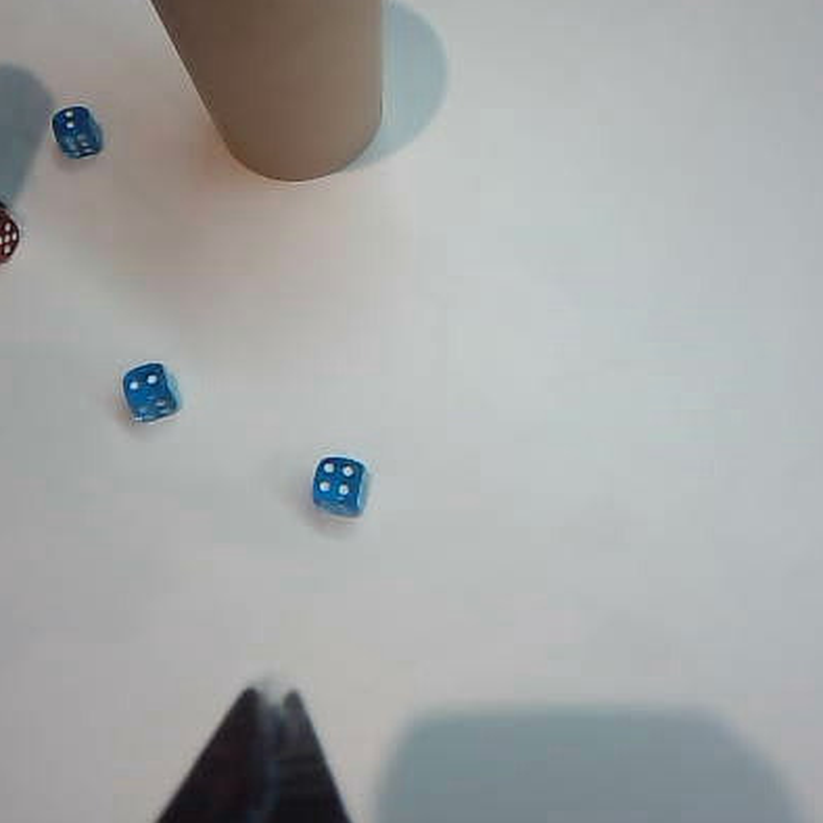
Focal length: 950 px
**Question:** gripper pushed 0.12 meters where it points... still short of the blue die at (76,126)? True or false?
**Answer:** True

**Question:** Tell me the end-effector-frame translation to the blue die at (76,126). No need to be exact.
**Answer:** 0.08 meters left; 0.02 meters down; 0.22 meters forward

